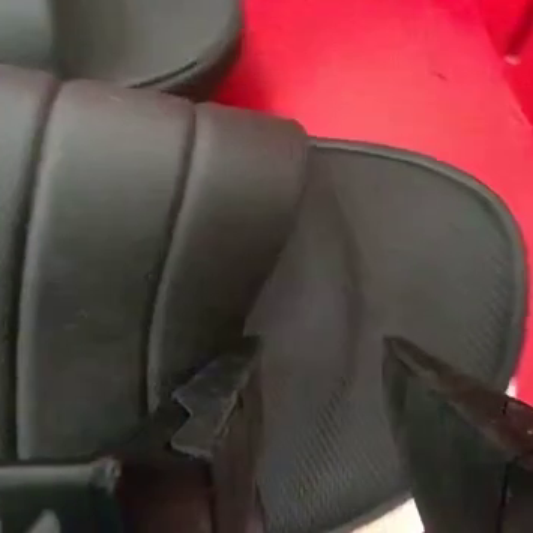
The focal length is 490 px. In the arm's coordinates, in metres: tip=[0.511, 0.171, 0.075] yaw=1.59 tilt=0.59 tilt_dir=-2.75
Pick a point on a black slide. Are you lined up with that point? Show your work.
Black slide: pixel (59, 278)
Going straight down, the gripper lands at: (317, 352)
Gap right in the image ≈ -0.038 m
Gap up in the image ≈ 0.012 m
Image right, in the arm's axes = (cos(yaw), sin(yaw)) = (cos(1.59), sin(1.59)) = (-0.019, 1.000)
Image up, in the arm's axes = (-sin(yaw), cos(yaw)) = (-1.000, -0.019)
Move = gap right × image right + gap up × image up = -0.038 × (-0.019, 1.000) + 0.012 × (-1.000, -0.019) = (-0.011, -0.038) m
Target = tip + move = (0.511, 0.171) + (-0.011, -0.038) = (0.500, 0.133) m
Length of the move = √((-0.011)² + (-0.038)²) = 0.040 m
Lined up (within 0.02 m)? 0.040 ≥ 0.02, so no
